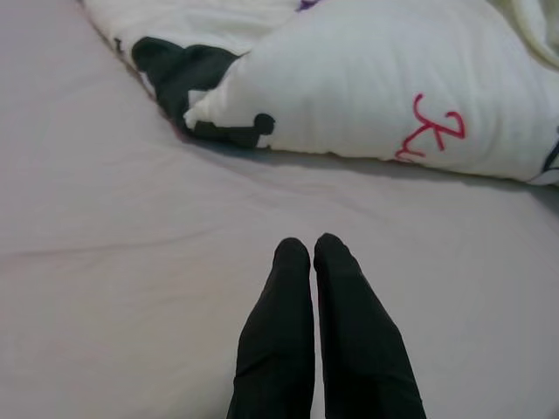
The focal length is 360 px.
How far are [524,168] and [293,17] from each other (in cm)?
21.8

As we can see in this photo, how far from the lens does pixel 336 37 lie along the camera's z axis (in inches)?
10.28

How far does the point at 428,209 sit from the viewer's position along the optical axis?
10.40 inches

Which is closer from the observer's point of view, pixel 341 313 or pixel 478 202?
pixel 341 313

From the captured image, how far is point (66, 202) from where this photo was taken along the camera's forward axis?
244 mm

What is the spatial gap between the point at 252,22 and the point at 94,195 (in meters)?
0.220

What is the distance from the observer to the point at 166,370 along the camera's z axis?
0.175 m

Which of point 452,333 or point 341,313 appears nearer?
point 341,313

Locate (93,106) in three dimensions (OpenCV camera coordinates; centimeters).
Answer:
(-17.2, -9.4, 32.3)

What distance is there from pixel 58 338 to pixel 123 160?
0.141 m

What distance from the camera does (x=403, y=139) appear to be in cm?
27.6

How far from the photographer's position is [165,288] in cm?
20.5

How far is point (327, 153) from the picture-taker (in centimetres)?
29.4

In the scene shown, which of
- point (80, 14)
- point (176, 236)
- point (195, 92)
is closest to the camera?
point (176, 236)

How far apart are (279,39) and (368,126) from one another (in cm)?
9.2

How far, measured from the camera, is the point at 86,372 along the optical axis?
172mm

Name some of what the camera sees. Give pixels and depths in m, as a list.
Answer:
- sheet (104, 287): 0.204 m
- quilt (384, 88): 0.269 m

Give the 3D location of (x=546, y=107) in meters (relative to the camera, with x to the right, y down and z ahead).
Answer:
(0.210, -0.080, 0.280)
